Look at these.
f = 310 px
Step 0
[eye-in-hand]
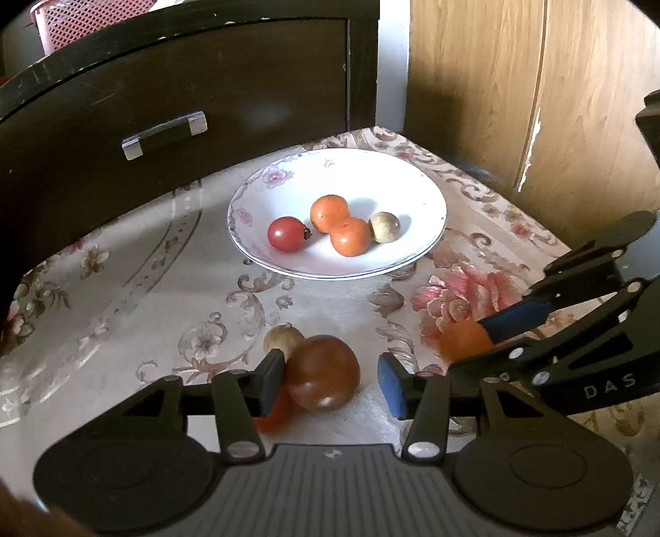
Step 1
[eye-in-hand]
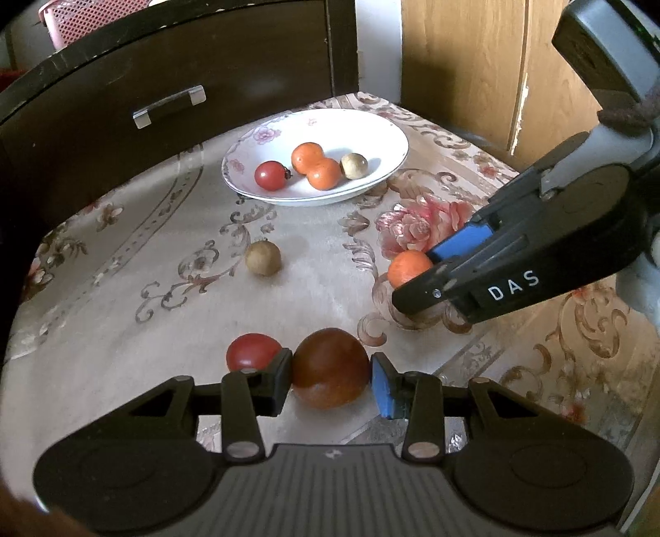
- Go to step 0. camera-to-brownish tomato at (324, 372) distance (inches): 5.5
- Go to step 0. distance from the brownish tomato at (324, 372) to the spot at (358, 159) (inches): 9.4
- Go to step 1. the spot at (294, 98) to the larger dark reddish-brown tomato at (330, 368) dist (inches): 15.2
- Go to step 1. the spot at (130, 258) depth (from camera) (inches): 9.9
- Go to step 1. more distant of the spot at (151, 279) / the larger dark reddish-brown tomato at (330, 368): spot at (151, 279)
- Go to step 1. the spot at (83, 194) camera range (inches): 11.3
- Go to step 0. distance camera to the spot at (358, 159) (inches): 11.9
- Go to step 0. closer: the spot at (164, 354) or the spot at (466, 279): spot at (164, 354)
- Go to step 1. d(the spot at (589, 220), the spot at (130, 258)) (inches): 12.9
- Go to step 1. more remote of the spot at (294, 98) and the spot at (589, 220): spot at (294, 98)
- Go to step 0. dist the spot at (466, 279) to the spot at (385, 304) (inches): 2.9
